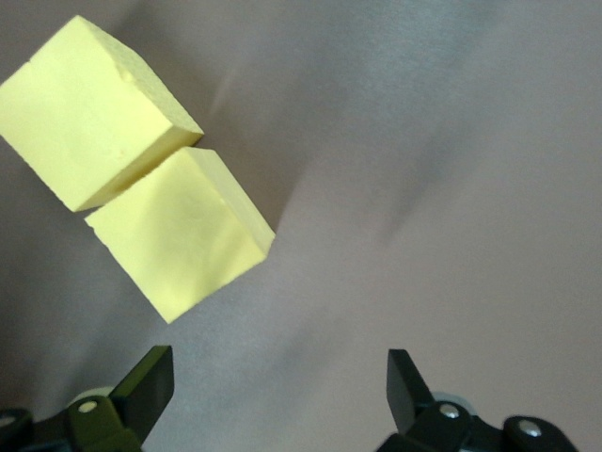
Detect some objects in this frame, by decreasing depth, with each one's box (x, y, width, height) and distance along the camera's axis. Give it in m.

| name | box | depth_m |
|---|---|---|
| yellow foam cube | [86, 148, 189, 175] | 0.169 |
| yellow foam cube | [0, 16, 202, 195] | 0.160 |

